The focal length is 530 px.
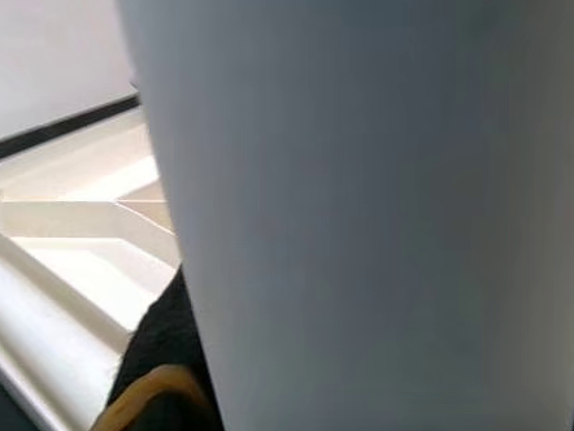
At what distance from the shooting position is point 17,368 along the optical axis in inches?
10.51

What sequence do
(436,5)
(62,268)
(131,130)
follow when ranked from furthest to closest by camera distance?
1. (131,130)
2. (62,268)
3. (436,5)

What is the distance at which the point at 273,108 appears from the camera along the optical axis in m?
0.05

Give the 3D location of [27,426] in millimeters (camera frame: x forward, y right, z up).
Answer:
(263, -123, -100)

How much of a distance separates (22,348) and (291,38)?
0.28 metres

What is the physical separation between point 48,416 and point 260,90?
0.781 feet

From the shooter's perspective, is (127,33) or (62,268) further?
(62,268)

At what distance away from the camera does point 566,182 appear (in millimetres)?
48

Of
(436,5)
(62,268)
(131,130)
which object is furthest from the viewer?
(131,130)

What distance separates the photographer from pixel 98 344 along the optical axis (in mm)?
267

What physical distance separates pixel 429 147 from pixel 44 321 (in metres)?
0.29

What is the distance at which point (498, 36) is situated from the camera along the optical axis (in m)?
0.04

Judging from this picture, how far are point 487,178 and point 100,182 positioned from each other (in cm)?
43.2

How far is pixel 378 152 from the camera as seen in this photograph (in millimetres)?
46

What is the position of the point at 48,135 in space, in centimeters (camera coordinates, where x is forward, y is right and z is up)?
(59.5, -26.4, 8.9)

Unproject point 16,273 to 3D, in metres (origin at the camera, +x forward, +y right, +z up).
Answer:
(0.327, -0.162, -0.034)

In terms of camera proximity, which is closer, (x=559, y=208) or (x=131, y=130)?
(x=559, y=208)

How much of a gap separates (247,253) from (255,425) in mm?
21

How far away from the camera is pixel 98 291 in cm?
31.5

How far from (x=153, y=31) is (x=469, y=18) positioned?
2.9 centimetres

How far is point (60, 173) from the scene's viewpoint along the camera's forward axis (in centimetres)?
45.0

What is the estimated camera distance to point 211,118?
0.168 feet

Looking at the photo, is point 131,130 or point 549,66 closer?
point 549,66
